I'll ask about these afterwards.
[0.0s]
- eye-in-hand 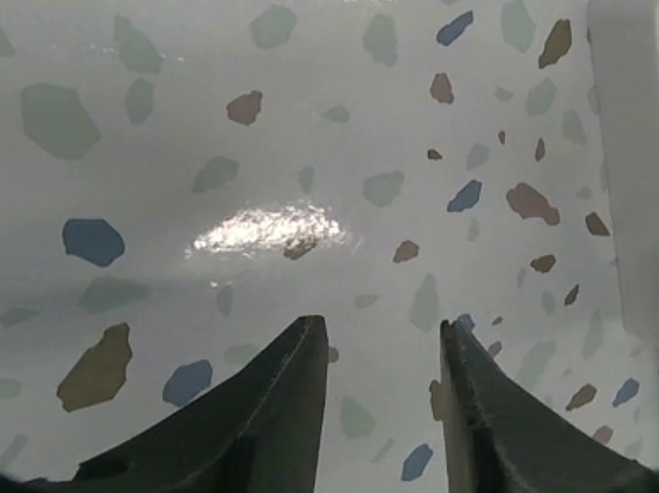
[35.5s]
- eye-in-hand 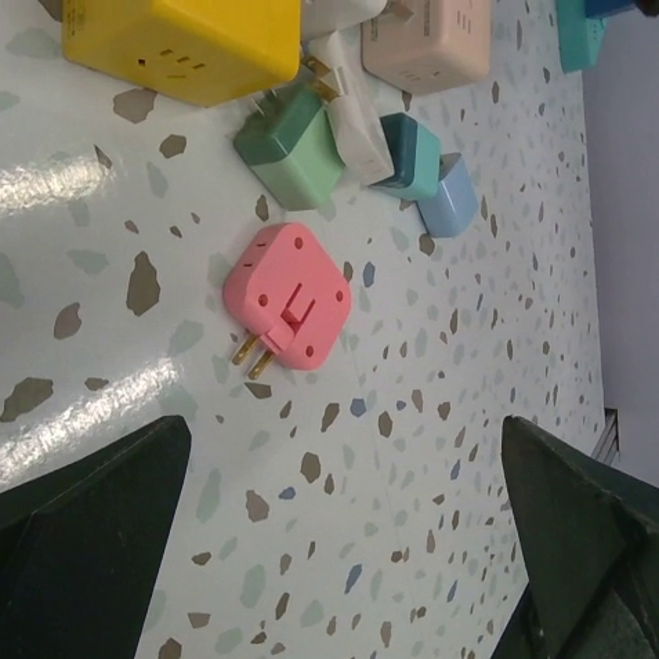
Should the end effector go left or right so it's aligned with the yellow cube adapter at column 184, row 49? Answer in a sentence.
Compared with the jaws, the yellow cube adapter at column 184, row 49 is off to the left.
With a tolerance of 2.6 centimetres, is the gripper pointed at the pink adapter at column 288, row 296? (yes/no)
No
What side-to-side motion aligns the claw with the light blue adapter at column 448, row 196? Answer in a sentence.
To be in line with the light blue adapter at column 448, row 196, the fingertips should slide 5.9 centimetres right.
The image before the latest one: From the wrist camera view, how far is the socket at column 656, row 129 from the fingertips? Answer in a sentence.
Measured at the fingertips, my distance to the socket at column 656, row 129 is 14.6 centimetres.
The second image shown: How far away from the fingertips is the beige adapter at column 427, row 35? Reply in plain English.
Distance from the fingertips to the beige adapter at column 427, row 35: 23.3 centimetres.
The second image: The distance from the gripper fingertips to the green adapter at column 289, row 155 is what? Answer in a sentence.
The distance separating the green adapter at column 289, row 155 from the fingertips is 14.1 centimetres.
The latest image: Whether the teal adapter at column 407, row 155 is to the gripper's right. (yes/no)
Yes
